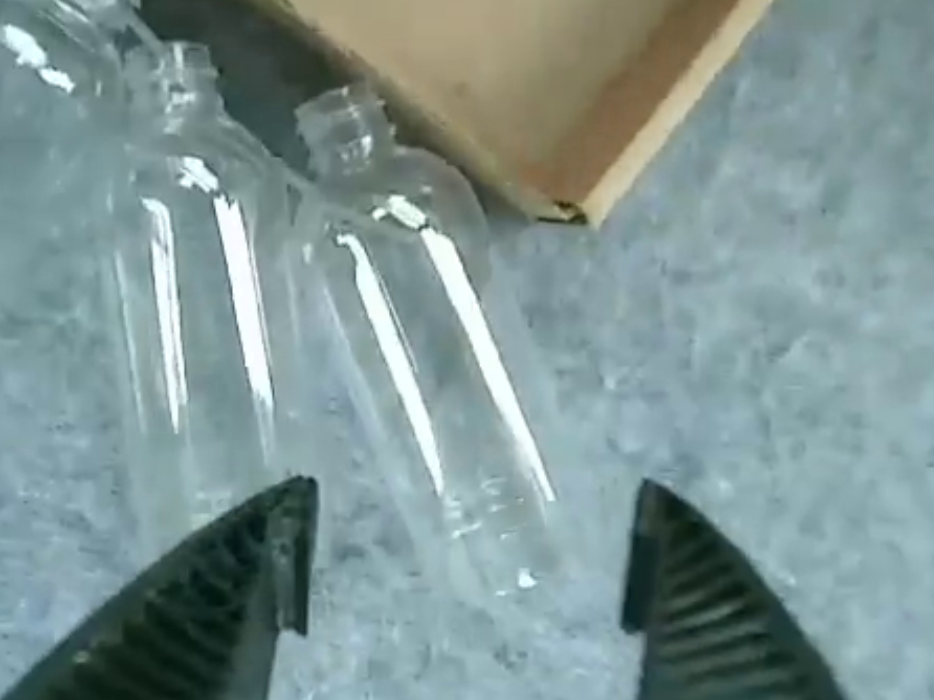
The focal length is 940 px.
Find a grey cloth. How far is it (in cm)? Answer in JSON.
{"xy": [794, 334], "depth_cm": 23.6}
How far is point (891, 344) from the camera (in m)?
0.239
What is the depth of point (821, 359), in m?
0.237
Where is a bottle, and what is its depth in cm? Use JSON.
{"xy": [199, 265], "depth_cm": 21.6}
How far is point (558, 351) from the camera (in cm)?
22.9
